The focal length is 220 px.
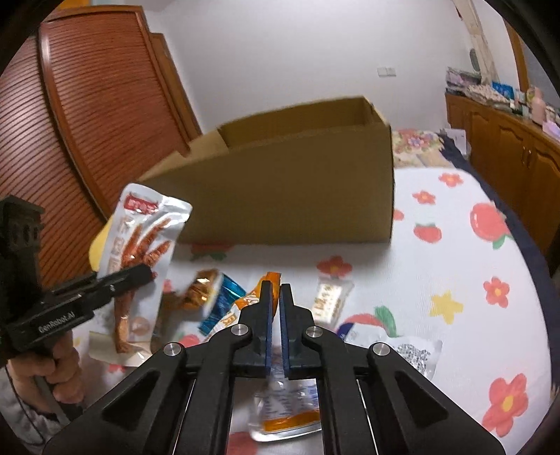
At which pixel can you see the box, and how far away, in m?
[297,185], 0.191 m

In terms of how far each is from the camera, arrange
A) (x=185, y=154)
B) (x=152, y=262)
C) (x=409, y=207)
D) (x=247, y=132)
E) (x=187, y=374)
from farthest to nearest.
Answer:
(x=247, y=132)
(x=185, y=154)
(x=409, y=207)
(x=152, y=262)
(x=187, y=374)

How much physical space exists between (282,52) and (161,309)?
80.84 inches

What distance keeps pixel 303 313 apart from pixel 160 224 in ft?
0.502

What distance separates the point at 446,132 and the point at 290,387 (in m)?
2.084

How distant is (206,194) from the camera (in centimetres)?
22.8

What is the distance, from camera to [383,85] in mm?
1452

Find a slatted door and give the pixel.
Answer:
[87,122]

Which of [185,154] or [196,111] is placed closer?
[185,154]

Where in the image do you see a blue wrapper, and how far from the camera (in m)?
(224, 305), 0.181 m

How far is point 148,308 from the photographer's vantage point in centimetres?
15.9

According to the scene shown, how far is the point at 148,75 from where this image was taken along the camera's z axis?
2.643 feet

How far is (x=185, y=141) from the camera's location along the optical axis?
113.3 centimetres

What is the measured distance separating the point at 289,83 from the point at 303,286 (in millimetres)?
1976

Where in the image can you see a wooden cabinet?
(519, 153)

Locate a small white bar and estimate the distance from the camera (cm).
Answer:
(331, 298), 16.3 cm

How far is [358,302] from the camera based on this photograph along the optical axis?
0.546ft

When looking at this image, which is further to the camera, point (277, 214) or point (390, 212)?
point (277, 214)

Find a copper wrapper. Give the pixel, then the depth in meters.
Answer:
[201,290], 0.212 meters

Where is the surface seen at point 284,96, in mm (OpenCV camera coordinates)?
(49, -1202, 1731)

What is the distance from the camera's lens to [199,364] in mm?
63

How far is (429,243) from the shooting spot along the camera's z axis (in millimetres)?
187

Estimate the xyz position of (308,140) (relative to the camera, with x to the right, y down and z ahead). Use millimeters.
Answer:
(23, -68, 160)
